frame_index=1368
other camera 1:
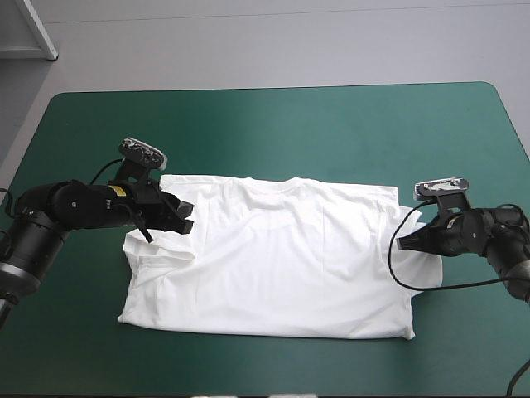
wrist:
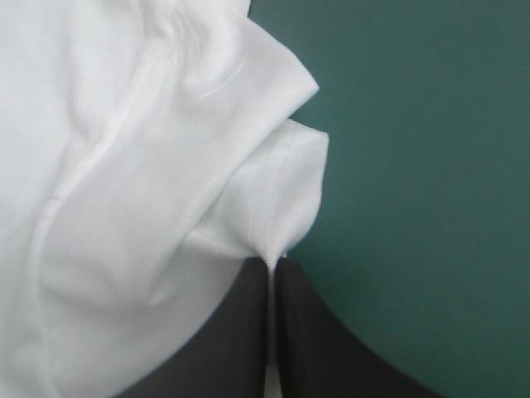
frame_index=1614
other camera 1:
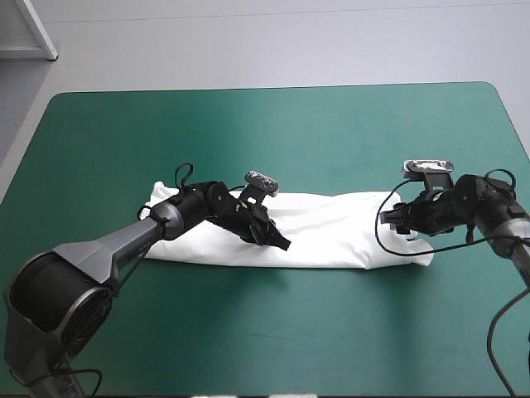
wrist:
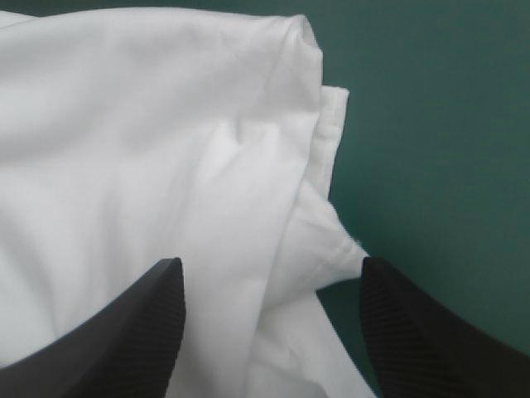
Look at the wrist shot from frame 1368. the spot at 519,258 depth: 7.3 inches
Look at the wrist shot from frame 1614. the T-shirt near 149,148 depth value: 7.5 inches
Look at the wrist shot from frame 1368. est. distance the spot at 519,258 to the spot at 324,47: 5.1 inches
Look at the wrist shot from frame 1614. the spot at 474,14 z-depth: 7.0 inches
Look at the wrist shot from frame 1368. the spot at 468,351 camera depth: 7.1 inches
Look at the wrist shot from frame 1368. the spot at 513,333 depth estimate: 7.1 inches
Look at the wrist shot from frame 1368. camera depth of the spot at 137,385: 2.5 inches
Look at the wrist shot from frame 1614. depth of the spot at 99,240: 7.4 inches
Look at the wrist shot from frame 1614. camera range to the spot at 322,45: 7.3 inches
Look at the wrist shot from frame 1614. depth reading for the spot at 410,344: 3.3 inches
